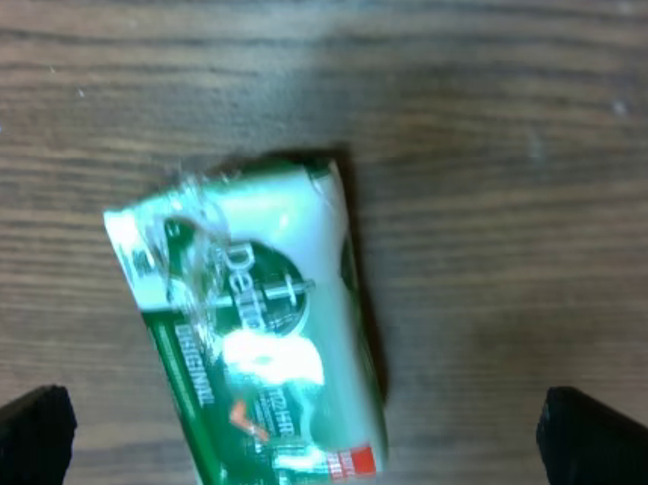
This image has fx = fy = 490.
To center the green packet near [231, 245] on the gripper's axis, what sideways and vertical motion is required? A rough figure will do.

1 centimeter left, 2 centimeters up

